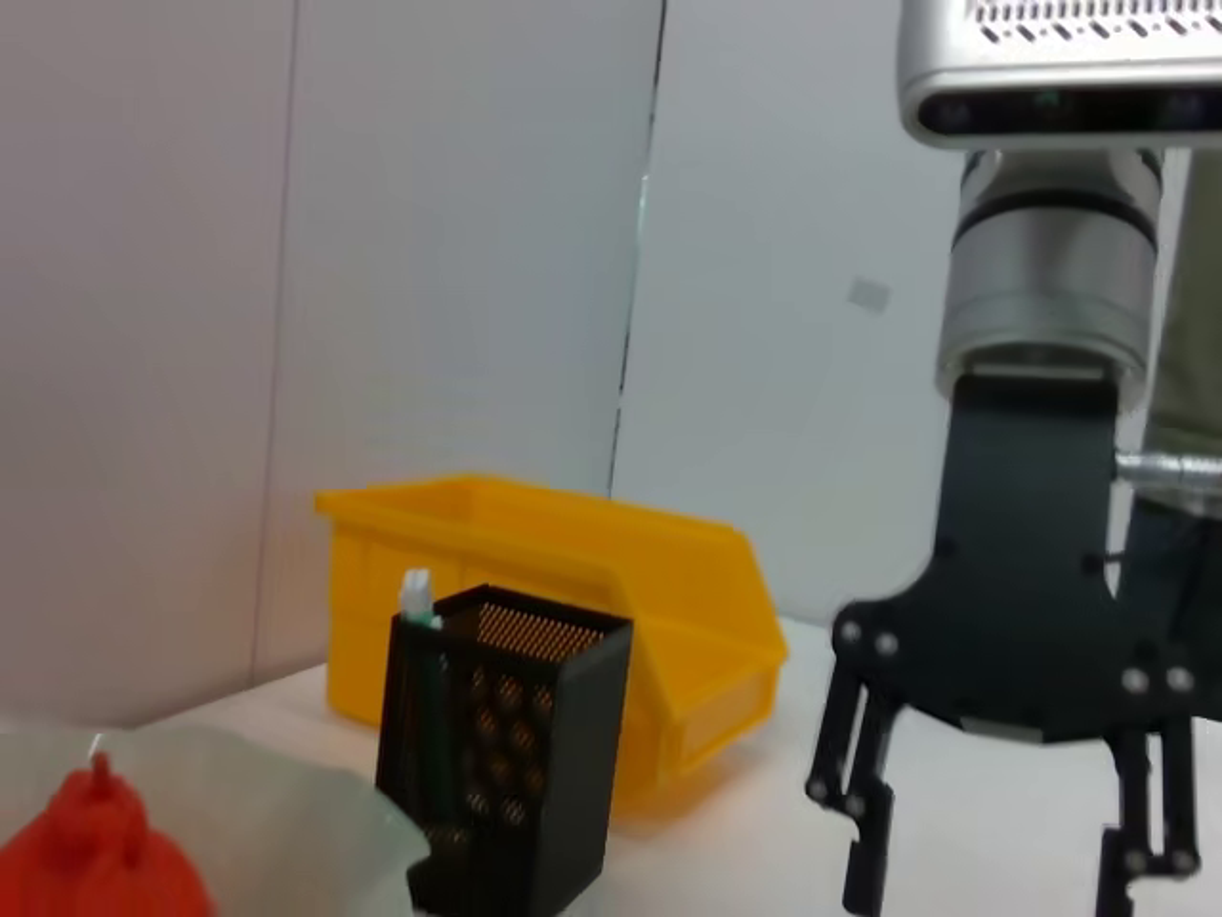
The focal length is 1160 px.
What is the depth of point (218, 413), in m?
0.607
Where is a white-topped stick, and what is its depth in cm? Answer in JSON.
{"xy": [415, 602], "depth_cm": 42.9}
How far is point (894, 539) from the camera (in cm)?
90.3
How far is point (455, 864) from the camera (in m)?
0.433
